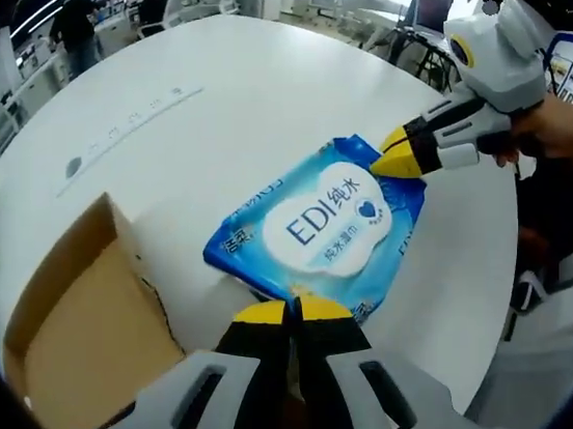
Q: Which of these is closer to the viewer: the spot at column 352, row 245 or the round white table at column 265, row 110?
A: In this photo, of the spot at column 352, row 245 and the round white table at column 265, row 110, the one closer to the camera is the spot at column 352, row 245.
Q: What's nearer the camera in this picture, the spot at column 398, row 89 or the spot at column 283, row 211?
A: Comparing how far the spot at column 398, row 89 and the spot at column 283, row 211 are from the camera, the nearer is the spot at column 283, row 211.
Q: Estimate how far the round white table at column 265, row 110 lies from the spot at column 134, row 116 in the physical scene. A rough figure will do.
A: The 3D distance between the spot at column 134, row 116 and the round white table at column 265, row 110 comes to 21cm.
